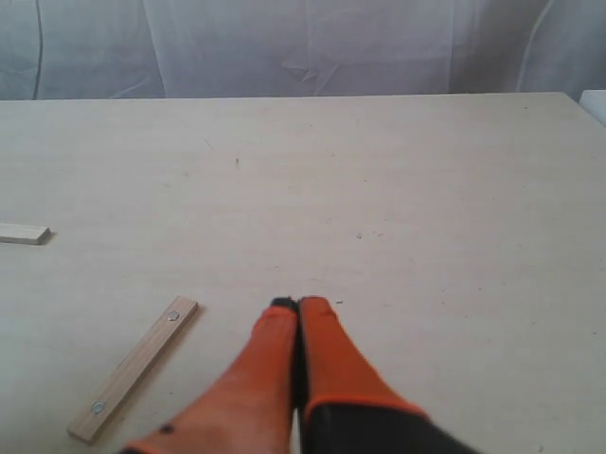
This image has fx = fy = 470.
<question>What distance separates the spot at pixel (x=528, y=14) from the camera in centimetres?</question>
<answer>68.1 cm or so.</answer>
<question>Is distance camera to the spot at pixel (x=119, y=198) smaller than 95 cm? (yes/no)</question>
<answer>yes</answer>
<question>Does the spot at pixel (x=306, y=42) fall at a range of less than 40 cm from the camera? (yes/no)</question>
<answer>no</answer>
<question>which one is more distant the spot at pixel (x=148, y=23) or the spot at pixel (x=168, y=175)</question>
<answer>It would be the spot at pixel (x=148, y=23).</answer>
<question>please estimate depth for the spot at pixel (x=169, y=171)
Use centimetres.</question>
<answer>Close to 51.2 cm.</answer>
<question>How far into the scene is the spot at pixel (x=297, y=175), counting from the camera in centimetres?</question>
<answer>Roughly 49.7 cm from the viewpoint.</answer>
